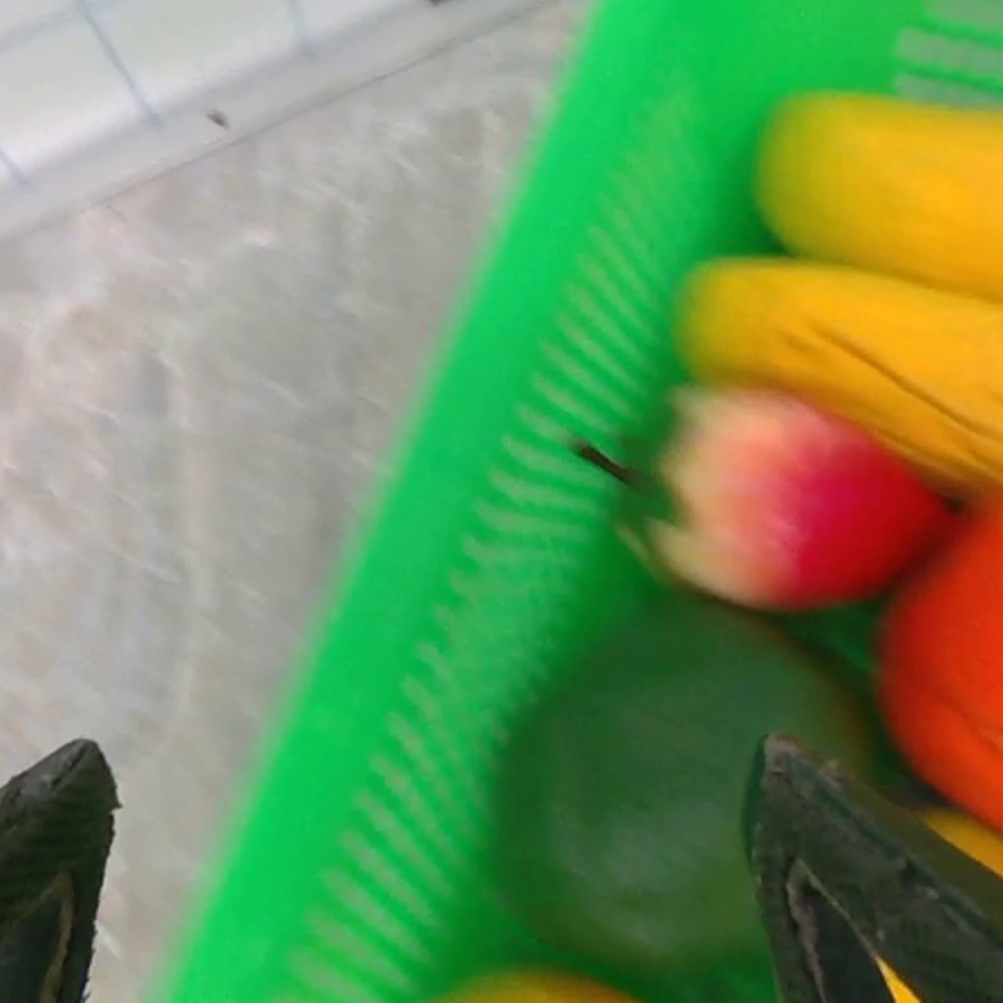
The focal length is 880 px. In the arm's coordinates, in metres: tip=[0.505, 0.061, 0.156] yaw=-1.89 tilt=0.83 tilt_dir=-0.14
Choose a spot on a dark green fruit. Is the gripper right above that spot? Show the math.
Dark green fruit: pixel (648, 802)
Where the gripper would land: (515, 790)
Error right in the image ≈ 0.025 m
Error up in the image ≈ -0.002 m
Image right, in the arm's axes = (cos(yaw), sin(yaw)) = (cos(-1.89), sin(-1.89)) = (-0.314, -0.949)
Image up, in the arm's axes = (-sin(yaw), cos(yaw)) = (0.949, -0.314)
Move = error right * image right + error up * image up = 0.025 * (-0.314, -0.949) + (-0.002) * (0.949, -0.314) = (-0.010, -0.023) m
Target = tip + move = (0.505, 0.061) + (-0.010, -0.023) = (0.495, 0.038) m
Length of the move = sqrt((-0.010)^2 + (-0.023)^2) = 0.025 m
Lined up (within 0.02 m)? 0.025 >= 0.02, so no
